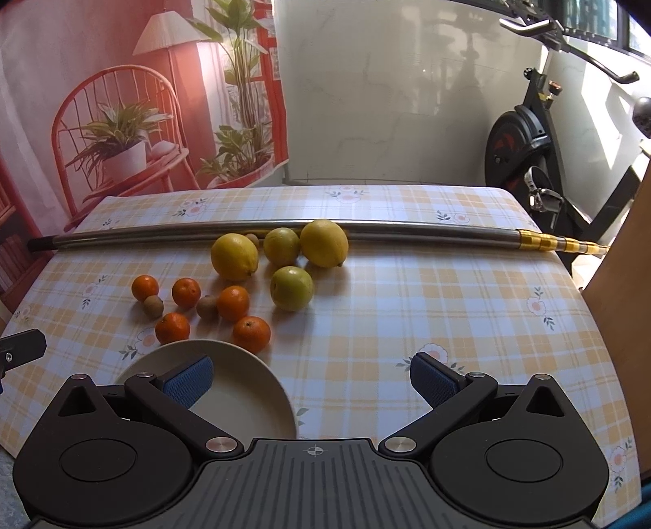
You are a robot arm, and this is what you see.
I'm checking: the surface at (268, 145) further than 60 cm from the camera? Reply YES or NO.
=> YES
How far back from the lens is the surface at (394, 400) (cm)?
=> It's roughly 25.3 cm from the lens.
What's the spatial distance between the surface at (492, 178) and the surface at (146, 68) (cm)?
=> Somewhere around 135.5 cm.
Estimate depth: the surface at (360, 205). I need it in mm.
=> Looks like 468 mm.
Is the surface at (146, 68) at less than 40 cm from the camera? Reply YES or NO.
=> NO
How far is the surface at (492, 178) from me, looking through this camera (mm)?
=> Roughly 1101 mm.
